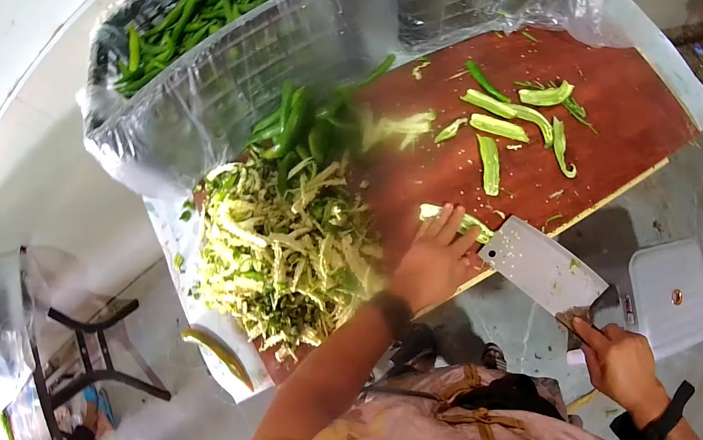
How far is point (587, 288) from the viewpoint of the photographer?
386mm

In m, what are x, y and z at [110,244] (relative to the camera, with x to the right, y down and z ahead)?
(-1.233, 0.068, 1.492)

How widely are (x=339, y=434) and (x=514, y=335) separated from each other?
1.060 metres

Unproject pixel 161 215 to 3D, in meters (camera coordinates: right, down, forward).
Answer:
(-0.389, -0.022, 0.650)

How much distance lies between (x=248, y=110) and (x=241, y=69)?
0.328 feet

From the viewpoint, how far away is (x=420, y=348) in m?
0.437

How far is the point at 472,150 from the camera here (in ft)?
1.771

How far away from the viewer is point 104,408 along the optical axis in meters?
1.174

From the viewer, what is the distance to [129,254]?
1453 mm

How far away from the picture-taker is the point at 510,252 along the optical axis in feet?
1.533

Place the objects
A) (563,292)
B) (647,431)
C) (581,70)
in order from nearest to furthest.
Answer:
(647,431) < (563,292) < (581,70)

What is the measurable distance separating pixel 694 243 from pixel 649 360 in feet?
2.323

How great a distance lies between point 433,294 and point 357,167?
0.249 m

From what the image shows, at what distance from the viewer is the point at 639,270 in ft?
2.143

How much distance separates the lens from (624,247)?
1060 mm

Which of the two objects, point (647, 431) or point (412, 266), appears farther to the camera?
point (412, 266)

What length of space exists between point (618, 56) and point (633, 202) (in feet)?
2.937

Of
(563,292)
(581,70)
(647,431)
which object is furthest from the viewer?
(581,70)

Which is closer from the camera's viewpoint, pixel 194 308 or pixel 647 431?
pixel 647 431

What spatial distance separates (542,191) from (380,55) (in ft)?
1.219

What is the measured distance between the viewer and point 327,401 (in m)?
0.303

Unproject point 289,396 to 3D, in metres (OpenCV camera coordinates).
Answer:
(-0.061, 0.159, 0.295)

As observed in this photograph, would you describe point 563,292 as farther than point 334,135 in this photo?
No
